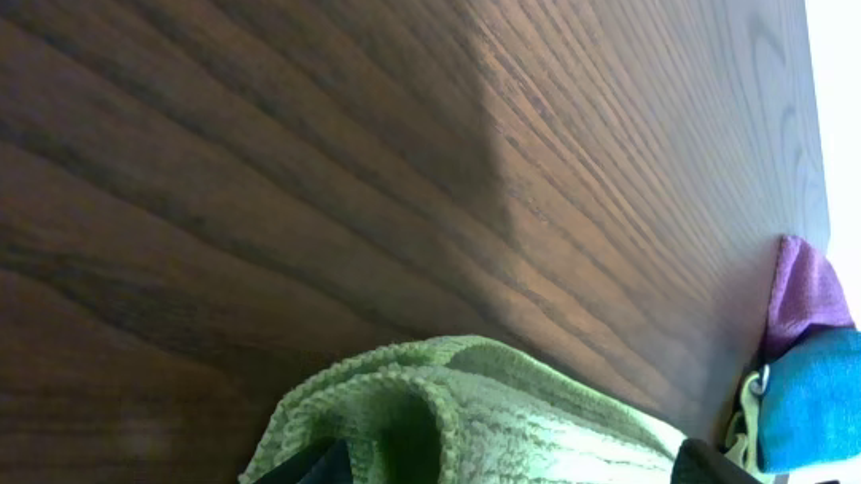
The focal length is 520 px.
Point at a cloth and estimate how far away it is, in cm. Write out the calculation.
Position in the image: (841, 400)
Edges: (818, 334), (845, 457)
Apparent size = sqrt((845 - 818)^2 + (457 - 334)^2) = 126 px
True size ≈ 11.3 cm
Depth = focal length * true size / apparent size = 520 * 11.3 / 126 = 46.6 cm
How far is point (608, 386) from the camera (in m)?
0.23
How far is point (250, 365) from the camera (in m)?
0.10
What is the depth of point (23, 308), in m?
0.07
